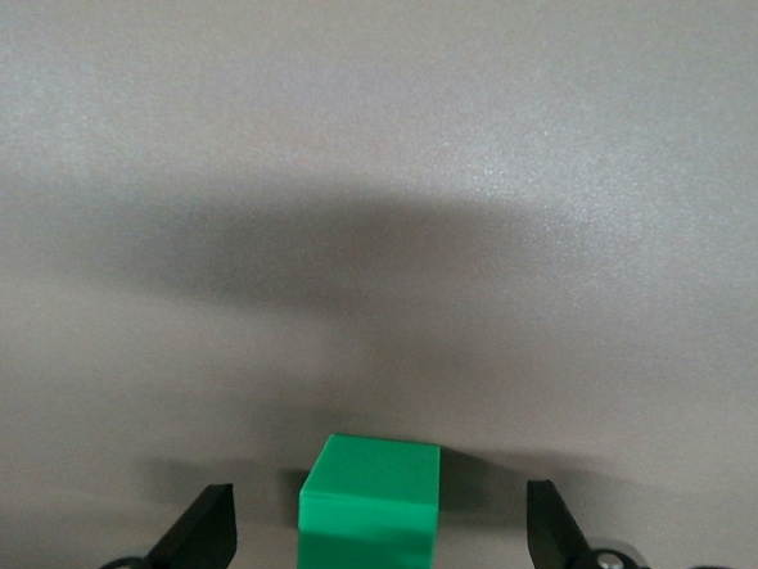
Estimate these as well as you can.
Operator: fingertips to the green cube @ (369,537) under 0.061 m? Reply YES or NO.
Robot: YES.
